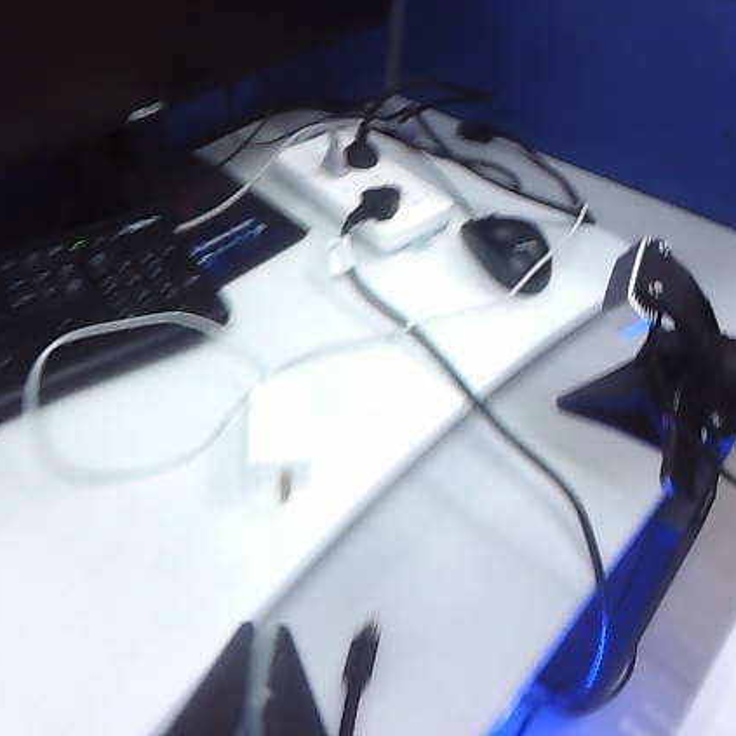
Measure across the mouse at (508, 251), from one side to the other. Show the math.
Real span ≈ 6.4 cm
Edge pixels: (485, 272), (537, 228)
Span in pixels = √((537 − 485)² + (272 − 228)²) = 68 px
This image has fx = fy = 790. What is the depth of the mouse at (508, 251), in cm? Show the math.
Distance from the camera = focal length × real span ÷ span in pixels = 790 × 6.4 ÷ 68 = 74.4 cm
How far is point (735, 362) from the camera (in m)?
0.471
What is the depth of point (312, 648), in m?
0.492
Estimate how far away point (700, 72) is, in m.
0.809
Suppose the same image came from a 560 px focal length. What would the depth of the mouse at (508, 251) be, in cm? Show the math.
Distance from the camera = focal length × real span ÷ span in pixels = 560 × 6.4 ÷ 68 = 52.7 cm
